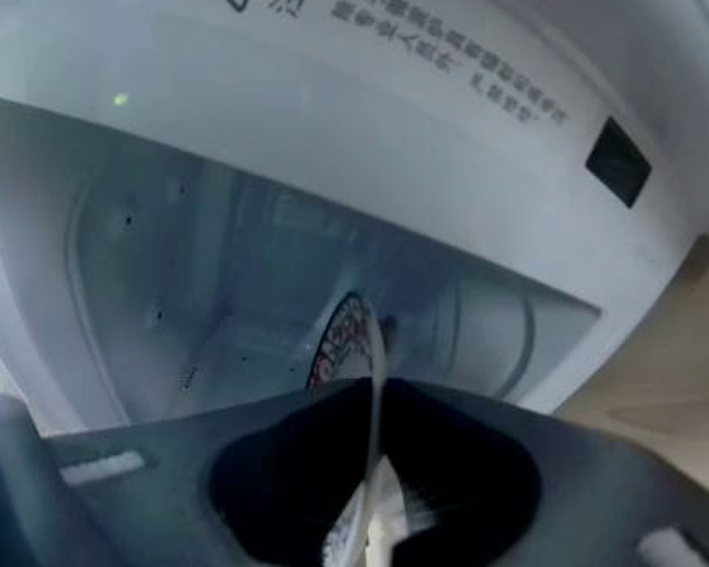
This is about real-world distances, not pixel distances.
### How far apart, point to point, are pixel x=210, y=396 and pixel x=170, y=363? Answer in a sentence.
The Euclidean distance from pixel x=210, y=396 to pixel x=170, y=363 measures 61 millimeters.

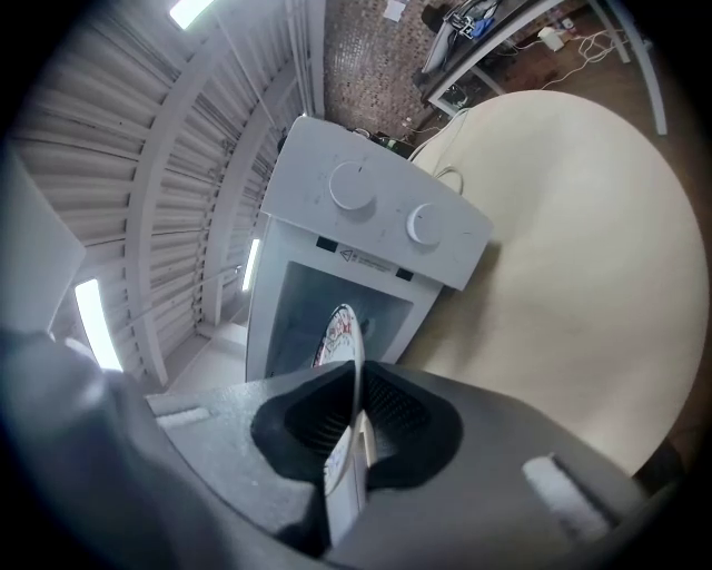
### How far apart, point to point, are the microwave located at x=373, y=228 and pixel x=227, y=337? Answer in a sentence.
The Euclidean distance from the microwave located at x=373, y=228 to pixel x=227, y=337 measures 3623 millimeters.

